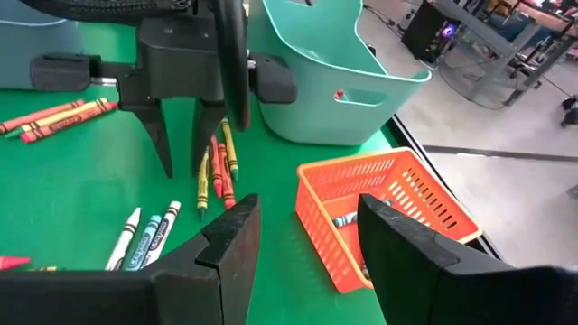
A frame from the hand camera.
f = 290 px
Which side of the frame should the arm head for if it wants to avoid the red-orange crayon near (x=34, y=134): right or left?
A: right
B: left
A

Going sideways from the right border of the picture to the blue crayon near (x=139, y=252), would the path cross the red-orange crayon near (x=34, y=134)'s horizontal position?
A: no
B: yes
A

If a wipe transition reveals the image starting from the right edge, is the gripper revealed after or before the yellow crayon near (x=233, y=165)?
A: after
B: before
B

If you average the pixel positions of the blue crayon near (x=139, y=252) and the yellow crayon near (x=233, y=165), is the result to the left or right of the blue crayon near (x=139, y=252)?
A: right
B: left
A

